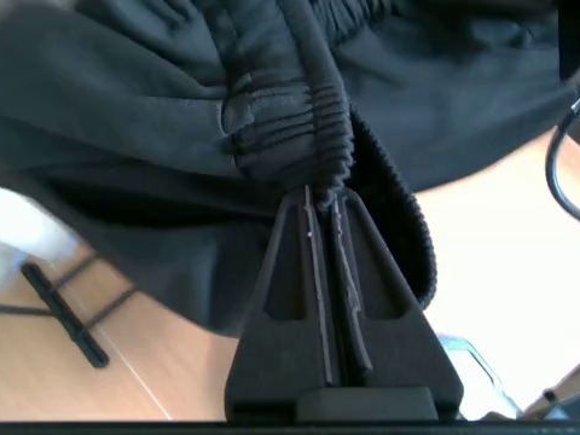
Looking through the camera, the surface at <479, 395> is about 90.3 cm away.
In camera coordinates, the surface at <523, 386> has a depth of 112.8 cm.
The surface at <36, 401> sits 108.9 cm from the camera.
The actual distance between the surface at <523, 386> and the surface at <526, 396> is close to 2.9 cm.
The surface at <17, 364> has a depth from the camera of 111.8 cm.
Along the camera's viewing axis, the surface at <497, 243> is 125.5 cm out.
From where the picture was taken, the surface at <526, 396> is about 111.9 cm away.
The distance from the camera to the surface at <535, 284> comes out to 121.8 cm.
